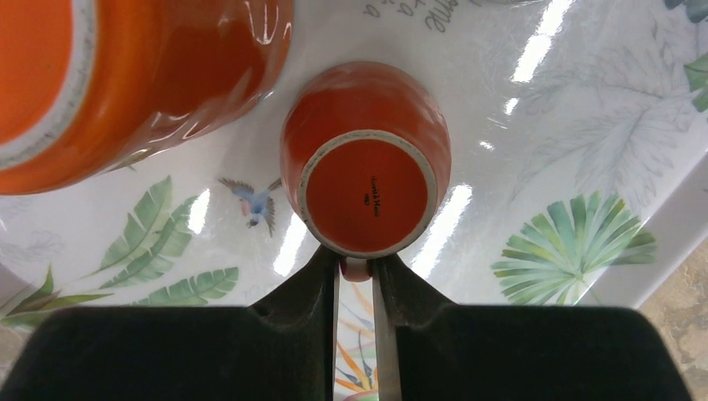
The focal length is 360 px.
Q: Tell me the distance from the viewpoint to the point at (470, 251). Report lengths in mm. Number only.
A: 170
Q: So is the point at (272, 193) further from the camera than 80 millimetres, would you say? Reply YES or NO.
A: YES
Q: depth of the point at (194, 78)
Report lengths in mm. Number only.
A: 79
